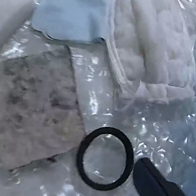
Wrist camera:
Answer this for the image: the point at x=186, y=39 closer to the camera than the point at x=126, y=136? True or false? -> False.
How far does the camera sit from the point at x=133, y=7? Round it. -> 20 cm.
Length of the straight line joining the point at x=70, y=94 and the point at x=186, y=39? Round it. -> 14 cm.
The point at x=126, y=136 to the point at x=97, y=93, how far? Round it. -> 4 cm.
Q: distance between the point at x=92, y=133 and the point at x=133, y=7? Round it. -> 13 cm.
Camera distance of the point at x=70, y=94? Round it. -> 17 cm.
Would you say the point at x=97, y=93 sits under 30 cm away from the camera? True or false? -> True.
